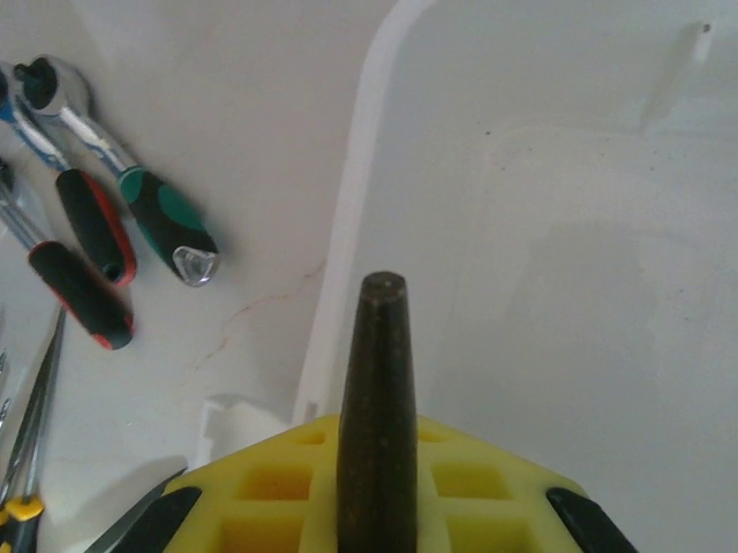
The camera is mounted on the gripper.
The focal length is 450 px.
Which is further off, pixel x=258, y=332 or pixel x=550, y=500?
Pixel x=258, y=332 is more distant.
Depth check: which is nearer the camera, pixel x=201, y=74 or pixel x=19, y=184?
Pixel x=201, y=74 is in front.
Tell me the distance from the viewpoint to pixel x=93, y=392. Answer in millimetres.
229 mm, roughly.
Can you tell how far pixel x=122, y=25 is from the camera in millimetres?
Maybe 214 mm.
